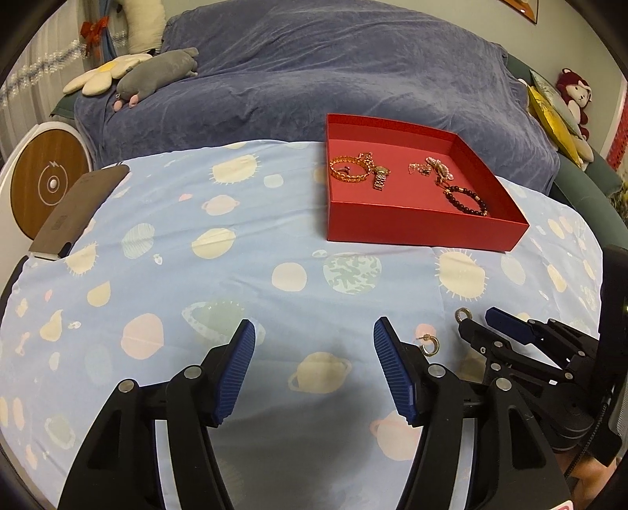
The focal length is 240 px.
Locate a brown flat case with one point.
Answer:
(79, 212)

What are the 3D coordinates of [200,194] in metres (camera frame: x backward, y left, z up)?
(-0.270, 0.143, 0.086)

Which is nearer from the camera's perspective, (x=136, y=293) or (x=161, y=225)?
(x=136, y=293)

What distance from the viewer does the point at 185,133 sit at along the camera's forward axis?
67.8 centimetres

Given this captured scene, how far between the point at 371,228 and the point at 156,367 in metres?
0.222

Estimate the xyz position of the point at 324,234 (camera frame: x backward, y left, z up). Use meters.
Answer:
(-0.241, -0.009, 0.030)

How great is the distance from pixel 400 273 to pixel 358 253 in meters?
0.044

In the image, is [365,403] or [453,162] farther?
[453,162]

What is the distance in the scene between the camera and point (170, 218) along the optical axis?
9.58 inches

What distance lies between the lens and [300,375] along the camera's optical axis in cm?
16.0

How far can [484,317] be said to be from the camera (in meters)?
0.191

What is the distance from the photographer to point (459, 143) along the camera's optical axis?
332 millimetres

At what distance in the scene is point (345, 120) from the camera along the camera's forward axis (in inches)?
13.58

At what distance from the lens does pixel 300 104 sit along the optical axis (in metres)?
0.643

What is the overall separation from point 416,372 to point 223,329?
0.483 ft

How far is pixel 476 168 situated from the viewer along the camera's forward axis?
29.7 centimetres

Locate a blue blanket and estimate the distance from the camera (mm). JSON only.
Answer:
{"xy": [314, 79], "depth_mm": 673}

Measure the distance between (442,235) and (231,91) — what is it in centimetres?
79.5

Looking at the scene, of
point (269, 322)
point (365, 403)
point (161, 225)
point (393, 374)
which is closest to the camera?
point (393, 374)
